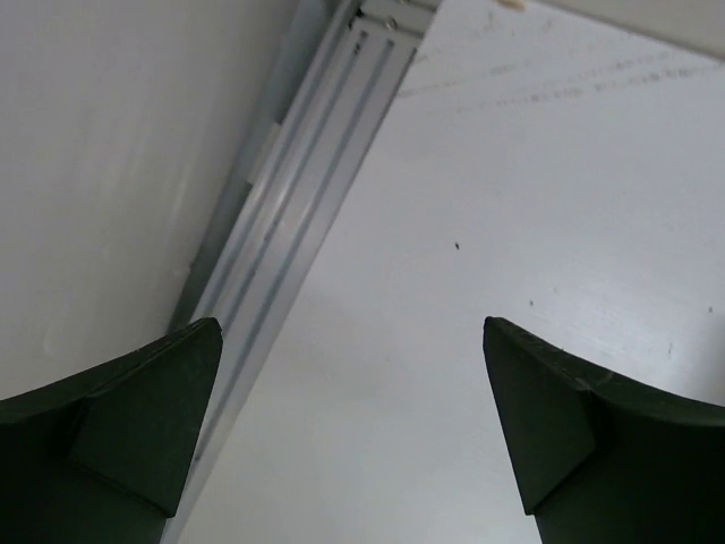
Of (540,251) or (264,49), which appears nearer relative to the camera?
(540,251)

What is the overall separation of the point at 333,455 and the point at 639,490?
362 millimetres

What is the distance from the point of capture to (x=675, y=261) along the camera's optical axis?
36.2cm

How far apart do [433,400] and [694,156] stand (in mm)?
301

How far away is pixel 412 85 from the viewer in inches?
16.29

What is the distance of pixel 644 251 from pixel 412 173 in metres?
0.207

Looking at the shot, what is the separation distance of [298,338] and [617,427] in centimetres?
35.8

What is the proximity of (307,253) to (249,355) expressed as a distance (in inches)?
4.50

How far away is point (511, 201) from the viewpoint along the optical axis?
1.278ft

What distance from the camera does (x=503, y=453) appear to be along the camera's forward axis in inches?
14.68

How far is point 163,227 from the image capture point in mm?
399

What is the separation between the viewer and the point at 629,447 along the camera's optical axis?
0.068 meters

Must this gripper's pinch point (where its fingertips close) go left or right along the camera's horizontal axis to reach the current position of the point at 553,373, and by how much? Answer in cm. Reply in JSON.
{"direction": "right", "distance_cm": 4.6}

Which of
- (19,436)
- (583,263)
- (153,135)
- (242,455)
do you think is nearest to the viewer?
(19,436)

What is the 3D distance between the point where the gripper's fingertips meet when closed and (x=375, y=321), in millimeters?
253

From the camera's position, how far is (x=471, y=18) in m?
0.409

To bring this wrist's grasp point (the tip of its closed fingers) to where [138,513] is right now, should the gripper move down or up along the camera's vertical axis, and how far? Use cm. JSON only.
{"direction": "down", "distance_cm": 3.6}

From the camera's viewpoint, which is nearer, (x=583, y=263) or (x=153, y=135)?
(x=153, y=135)

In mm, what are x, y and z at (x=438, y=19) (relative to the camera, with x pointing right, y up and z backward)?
(69, 244, -415)

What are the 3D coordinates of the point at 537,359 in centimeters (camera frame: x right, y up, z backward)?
(4.0, -1.9, -10.3)

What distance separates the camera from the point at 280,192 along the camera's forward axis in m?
0.443

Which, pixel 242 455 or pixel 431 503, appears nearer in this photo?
pixel 431 503

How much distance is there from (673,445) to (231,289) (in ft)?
1.391

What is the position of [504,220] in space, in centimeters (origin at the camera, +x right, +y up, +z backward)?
(12.2, 5.1, -38.9)

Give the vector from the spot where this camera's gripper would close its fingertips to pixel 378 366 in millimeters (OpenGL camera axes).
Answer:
(18, -63, -248)

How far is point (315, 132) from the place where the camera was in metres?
0.442

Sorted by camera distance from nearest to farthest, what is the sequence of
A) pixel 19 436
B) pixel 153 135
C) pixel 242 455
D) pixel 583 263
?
1. pixel 19 436
2. pixel 153 135
3. pixel 583 263
4. pixel 242 455
